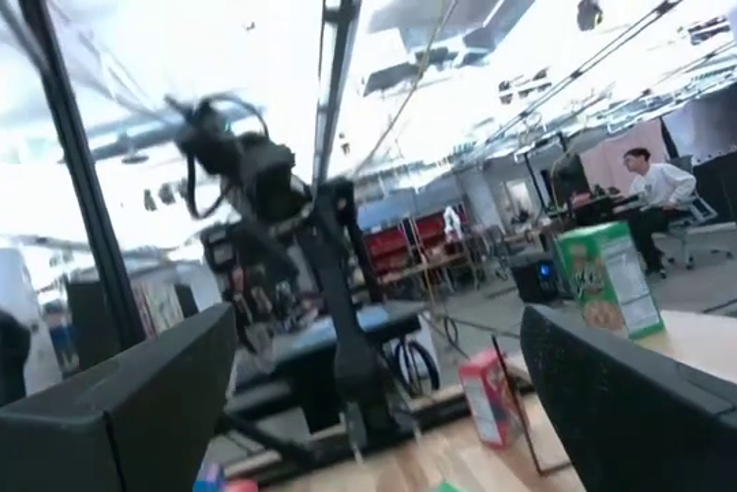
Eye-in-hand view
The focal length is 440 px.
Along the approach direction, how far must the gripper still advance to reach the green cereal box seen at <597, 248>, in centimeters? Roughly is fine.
34 centimeters.
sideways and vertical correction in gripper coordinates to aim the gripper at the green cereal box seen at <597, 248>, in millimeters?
Right 260 millimeters, then down 106 millimeters.
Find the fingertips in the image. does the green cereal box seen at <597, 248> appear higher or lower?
Higher.
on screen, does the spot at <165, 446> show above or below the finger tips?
Below.
